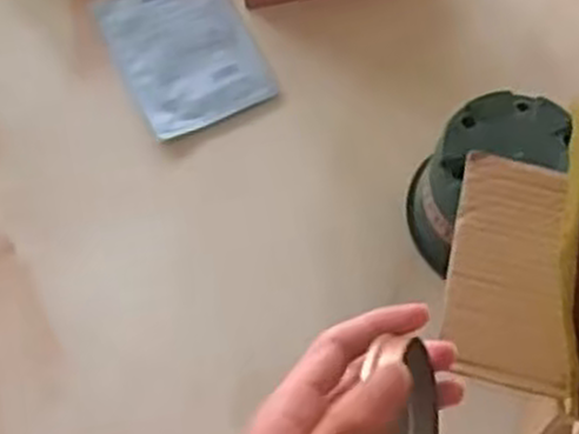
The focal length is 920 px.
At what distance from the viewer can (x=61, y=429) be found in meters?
0.69

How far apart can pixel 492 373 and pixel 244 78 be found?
15.23 inches

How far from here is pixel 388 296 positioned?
0.72m

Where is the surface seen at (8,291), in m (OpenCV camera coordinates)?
(-0.223, 0.058, 0.749)

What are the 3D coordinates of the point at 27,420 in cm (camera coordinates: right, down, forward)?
(-19.2, 14.8, 69.9)

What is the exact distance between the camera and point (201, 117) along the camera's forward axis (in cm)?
78.7

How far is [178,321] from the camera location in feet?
2.37

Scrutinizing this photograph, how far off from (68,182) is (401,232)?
282mm

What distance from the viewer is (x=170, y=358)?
2.333 feet

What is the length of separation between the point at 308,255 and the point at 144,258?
0.433ft

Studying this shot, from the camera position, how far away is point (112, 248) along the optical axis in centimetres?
75.4

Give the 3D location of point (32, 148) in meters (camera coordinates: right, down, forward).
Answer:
(-0.221, -0.060, 0.799)

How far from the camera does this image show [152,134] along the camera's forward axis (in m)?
0.79

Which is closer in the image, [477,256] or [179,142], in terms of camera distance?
[477,256]

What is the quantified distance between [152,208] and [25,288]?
0.12 m

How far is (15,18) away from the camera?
86.0 cm

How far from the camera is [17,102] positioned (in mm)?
819

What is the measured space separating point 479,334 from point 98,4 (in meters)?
0.52

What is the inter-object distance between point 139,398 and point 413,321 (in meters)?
0.34
